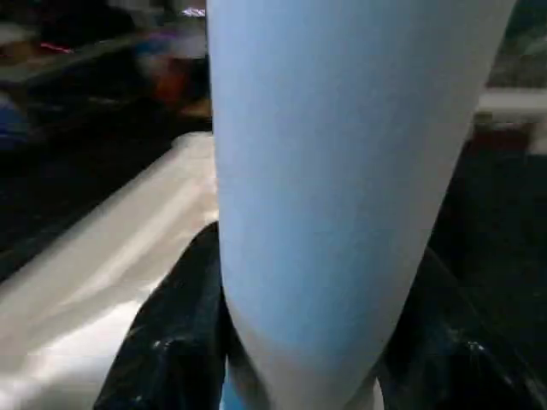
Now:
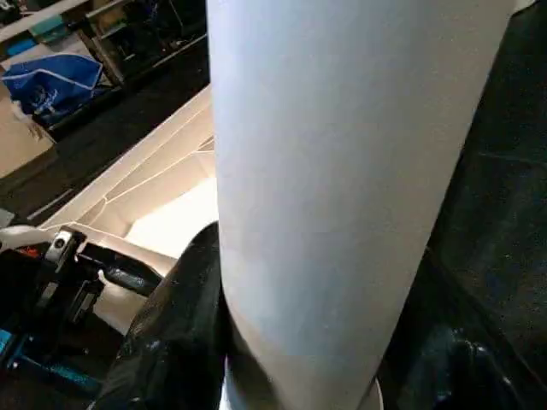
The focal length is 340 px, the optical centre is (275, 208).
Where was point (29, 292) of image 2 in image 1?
out of view
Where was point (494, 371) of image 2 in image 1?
on the gripper
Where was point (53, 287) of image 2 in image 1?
out of view
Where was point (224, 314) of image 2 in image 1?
on the gripper
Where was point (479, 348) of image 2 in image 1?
on the gripper
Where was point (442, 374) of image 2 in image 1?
on the gripper
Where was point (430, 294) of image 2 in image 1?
on the gripper
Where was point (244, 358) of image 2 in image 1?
on the gripper
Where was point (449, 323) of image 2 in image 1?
on the gripper
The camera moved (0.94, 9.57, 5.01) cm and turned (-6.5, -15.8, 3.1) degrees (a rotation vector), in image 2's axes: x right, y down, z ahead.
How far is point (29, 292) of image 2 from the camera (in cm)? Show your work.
In image 1: out of view, so can't triangulate
Depth ~ 20.4 cm
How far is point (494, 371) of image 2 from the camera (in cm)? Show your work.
In image 1: it moves with the camera, so can't triangulate
Depth ~ 5.7 cm
